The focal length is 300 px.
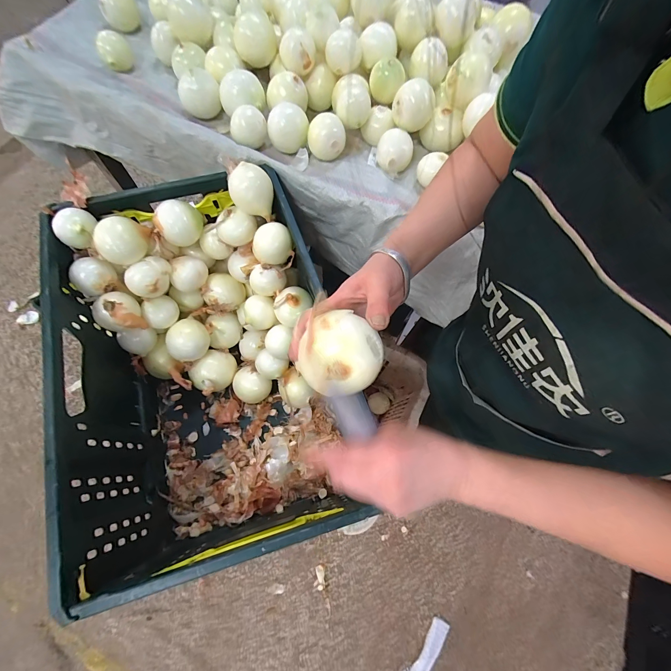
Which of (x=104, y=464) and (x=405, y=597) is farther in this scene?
(x=405, y=597)

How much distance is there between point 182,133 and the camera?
1.845ft

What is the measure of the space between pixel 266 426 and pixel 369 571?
2.599 ft

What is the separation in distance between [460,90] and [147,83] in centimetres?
63.5

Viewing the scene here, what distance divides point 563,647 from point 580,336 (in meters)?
1.393

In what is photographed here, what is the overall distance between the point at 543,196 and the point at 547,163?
0.023 m

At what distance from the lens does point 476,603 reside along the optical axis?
3.318 feet

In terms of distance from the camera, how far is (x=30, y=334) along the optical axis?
127.5 cm

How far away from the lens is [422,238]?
34.4 centimetres

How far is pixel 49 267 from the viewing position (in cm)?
45.1

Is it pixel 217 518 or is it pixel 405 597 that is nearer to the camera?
pixel 217 518

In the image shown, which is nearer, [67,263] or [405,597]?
[67,263]

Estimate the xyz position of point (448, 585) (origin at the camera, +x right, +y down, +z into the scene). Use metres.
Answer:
(0.395, 0.877, 1.033)

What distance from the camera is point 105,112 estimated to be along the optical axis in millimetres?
600

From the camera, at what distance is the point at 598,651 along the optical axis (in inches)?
38.74

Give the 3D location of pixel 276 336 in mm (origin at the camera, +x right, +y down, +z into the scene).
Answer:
(-113, 3, 571)

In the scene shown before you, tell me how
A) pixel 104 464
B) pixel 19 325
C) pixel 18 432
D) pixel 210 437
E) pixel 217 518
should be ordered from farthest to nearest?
pixel 19 325 → pixel 18 432 → pixel 210 437 → pixel 217 518 → pixel 104 464

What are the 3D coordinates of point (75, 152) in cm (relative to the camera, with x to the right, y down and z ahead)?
(-69.0, -48.3, 78.8)

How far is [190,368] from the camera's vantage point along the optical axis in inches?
24.34

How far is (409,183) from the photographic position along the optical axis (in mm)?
591

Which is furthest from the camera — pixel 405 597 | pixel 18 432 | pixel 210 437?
pixel 18 432

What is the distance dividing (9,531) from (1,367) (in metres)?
0.636

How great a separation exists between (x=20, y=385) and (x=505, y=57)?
1.900 meters
